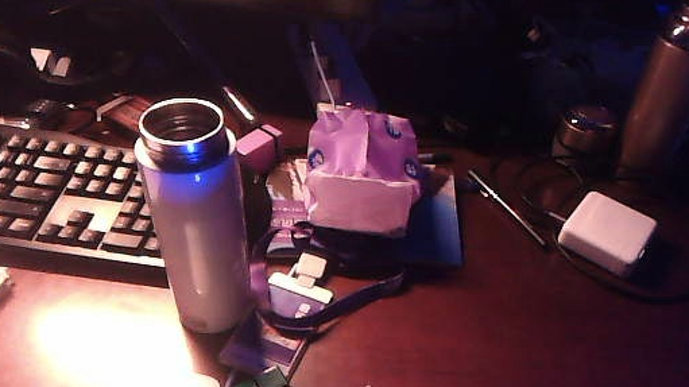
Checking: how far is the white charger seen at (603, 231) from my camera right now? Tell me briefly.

Estimated at 62.5 cm.

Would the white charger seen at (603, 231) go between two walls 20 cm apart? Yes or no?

Yes

